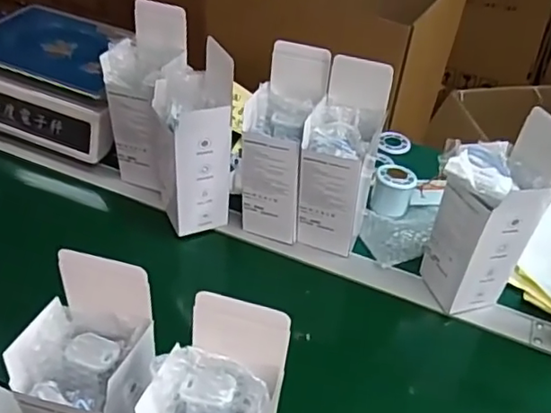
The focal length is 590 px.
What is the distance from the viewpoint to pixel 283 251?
2.621 ft

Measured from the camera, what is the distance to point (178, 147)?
0.68m

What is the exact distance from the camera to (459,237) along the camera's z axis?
65.4 centimetres

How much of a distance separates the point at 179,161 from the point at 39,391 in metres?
0.33

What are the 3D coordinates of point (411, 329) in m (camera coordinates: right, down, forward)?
(0.189, 0.170, 0.819)

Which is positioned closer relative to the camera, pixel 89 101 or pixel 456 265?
pixel 456 265

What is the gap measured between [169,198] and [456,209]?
1.233 feet

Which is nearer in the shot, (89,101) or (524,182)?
(524,182)

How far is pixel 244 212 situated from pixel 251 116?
0.456ft

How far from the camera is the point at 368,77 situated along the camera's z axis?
66.1 centimetres

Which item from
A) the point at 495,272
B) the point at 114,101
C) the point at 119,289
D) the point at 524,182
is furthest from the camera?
the point at 114,101

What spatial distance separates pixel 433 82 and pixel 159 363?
1024 mm

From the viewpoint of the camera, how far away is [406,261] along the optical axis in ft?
2.46

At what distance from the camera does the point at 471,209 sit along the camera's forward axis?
0.63 m

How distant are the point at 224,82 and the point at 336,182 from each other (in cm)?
17.2

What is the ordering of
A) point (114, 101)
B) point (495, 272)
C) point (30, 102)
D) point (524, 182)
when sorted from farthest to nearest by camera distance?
point (30, 102) > point (114, 101) > point (495, 272) > point (524, 182)

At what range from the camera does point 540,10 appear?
68.01 inches

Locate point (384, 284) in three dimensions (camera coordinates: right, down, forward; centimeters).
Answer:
(14.0, 9.9, 75.5)

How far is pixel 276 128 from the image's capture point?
28.01 inches

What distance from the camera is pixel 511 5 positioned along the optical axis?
5.795 feet

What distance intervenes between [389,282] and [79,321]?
412 mm

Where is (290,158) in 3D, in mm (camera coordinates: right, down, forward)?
(17, -56, 686)

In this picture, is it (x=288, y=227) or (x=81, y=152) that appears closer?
(x=288, y=227)
